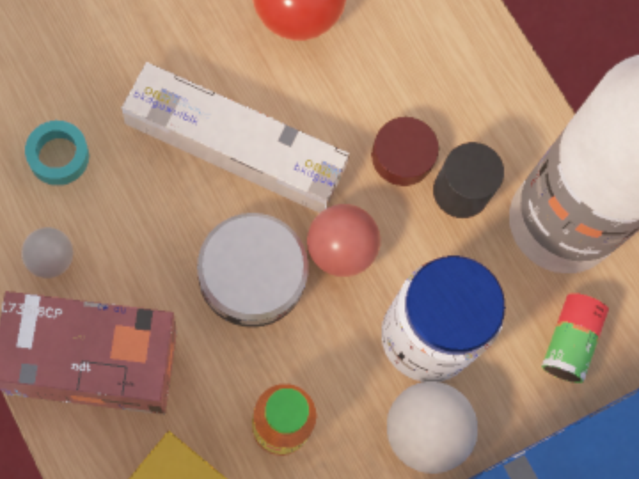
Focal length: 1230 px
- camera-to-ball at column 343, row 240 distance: 93 centimetres
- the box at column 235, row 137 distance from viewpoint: 96 centimetres
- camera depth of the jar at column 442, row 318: 85 centimetres
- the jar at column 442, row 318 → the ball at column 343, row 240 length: 12 centimetres
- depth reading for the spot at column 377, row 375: 96 centimetres
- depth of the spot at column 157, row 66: 102 centimetres
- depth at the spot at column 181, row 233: 98 centimetres
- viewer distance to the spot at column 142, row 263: 97 centimetres
